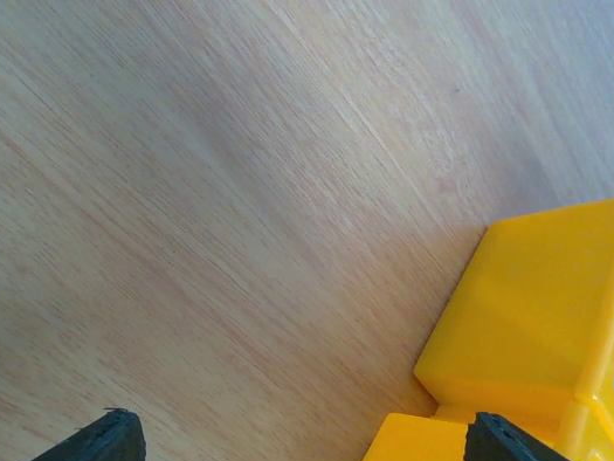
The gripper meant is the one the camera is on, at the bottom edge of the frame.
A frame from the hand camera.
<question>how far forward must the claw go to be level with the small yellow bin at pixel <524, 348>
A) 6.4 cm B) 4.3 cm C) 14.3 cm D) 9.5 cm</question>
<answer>A</answer>
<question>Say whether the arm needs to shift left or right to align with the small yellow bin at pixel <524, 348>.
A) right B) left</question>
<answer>A</answer>
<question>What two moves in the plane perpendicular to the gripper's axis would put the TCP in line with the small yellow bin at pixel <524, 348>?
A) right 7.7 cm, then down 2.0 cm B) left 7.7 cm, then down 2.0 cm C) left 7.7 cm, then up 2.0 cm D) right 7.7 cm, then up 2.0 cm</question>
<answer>A</answer>
